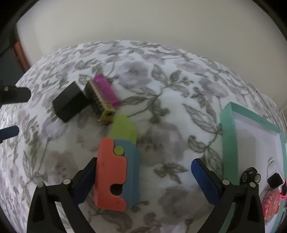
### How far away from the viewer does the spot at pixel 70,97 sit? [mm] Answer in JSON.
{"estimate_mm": 121}

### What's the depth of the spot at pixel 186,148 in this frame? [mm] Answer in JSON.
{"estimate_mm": 122}

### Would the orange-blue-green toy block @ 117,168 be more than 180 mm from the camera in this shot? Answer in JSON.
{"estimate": false}

